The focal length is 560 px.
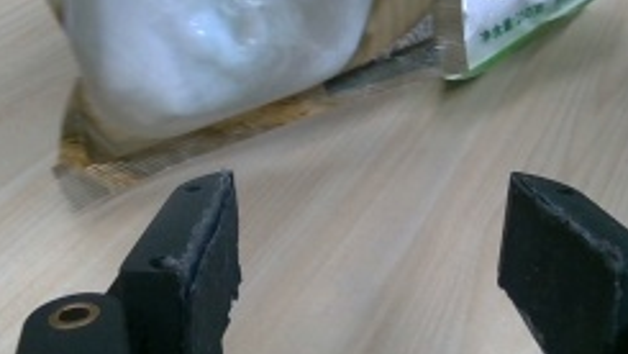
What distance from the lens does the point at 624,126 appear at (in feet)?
0.79

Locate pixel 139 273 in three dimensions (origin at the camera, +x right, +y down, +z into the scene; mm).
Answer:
(-22, 12, 71)

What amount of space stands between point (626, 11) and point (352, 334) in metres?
0.25

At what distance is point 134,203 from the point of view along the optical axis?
0.621ft

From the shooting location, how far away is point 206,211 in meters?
0.09

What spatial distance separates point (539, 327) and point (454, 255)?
0.325 feet

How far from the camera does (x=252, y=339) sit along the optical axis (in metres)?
0.16

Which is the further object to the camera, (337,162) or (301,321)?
(337,162)

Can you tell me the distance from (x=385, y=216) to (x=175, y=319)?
132 mm

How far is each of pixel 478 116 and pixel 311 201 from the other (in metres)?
0.09

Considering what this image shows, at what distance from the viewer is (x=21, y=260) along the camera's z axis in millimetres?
172

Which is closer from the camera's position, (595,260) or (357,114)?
(595,260)

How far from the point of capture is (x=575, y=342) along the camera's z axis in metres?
0.08

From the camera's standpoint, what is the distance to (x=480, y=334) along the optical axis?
0.563 feet

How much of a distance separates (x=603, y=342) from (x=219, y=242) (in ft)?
0.19

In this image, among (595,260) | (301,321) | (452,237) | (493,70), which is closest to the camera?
(595,260)

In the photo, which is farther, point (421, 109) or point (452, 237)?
point (421, 109)

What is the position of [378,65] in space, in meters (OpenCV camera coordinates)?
(0.022, -0.039, 0.194)

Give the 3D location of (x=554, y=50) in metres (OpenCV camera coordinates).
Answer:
(0.117, -0.062, 0.269)

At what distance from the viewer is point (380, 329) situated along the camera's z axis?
0.17 meters

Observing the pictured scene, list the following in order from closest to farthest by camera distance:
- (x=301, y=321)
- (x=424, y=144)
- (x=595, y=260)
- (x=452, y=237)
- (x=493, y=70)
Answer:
(x=595, y=260)
(x=301, y=321)
(x=452, y=237)
(x=424, y=144)
(x=493, y=70)

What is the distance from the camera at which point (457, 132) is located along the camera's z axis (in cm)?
22.6

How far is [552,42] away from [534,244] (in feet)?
0.69
